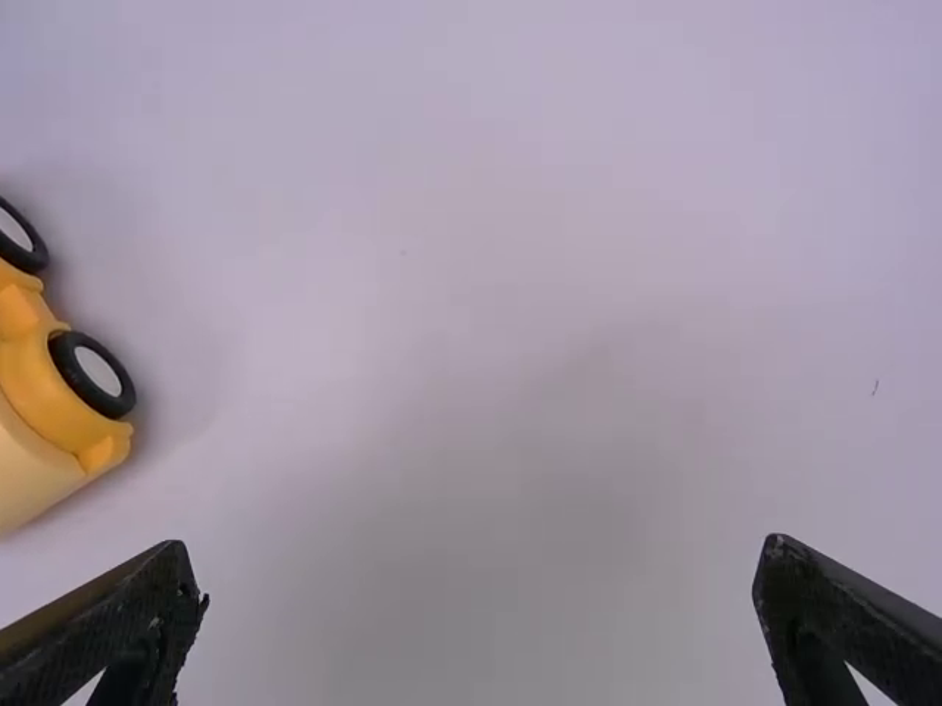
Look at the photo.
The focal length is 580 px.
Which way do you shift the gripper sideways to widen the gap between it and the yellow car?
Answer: right
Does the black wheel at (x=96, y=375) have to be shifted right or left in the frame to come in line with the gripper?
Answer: right
